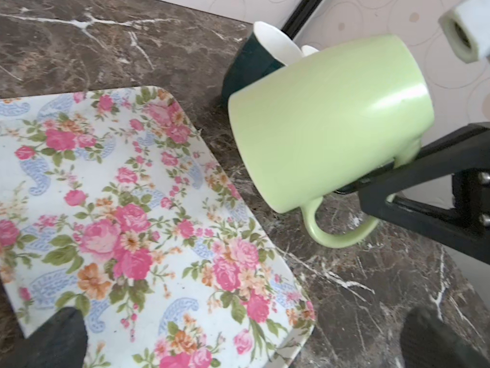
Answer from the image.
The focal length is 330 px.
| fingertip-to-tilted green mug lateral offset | Right by 5 centimeters. |
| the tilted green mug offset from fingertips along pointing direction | 10 centimeters. |
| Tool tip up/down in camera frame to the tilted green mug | Up. |
